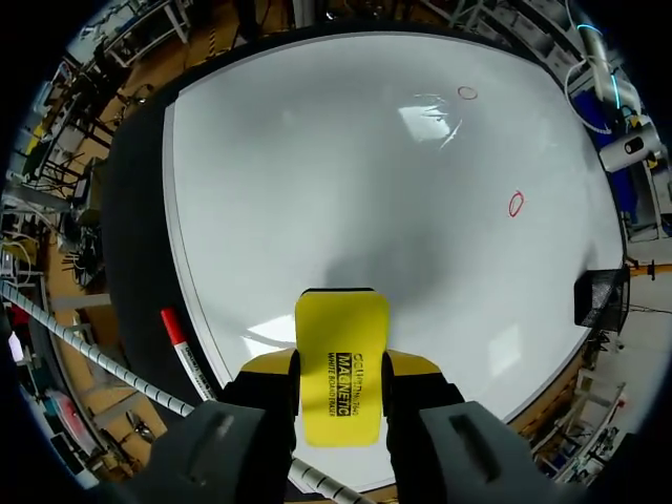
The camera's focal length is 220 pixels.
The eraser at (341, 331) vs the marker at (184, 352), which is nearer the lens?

The eraser is the nearer one.

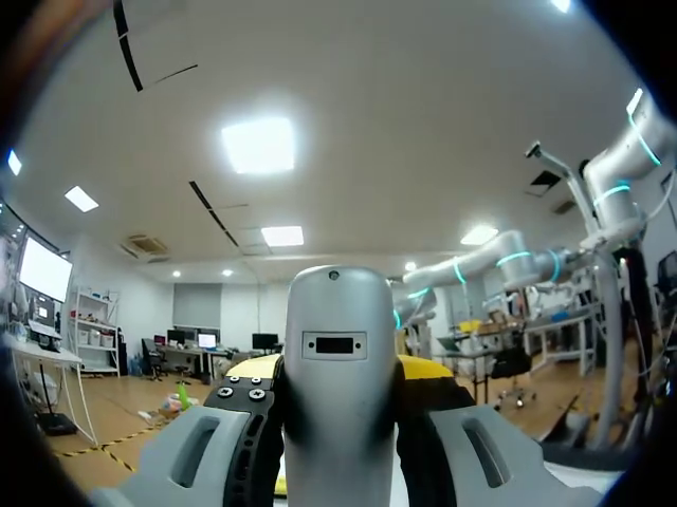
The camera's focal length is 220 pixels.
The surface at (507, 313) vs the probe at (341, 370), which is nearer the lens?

The probe at (341, 370) is the nearer one.

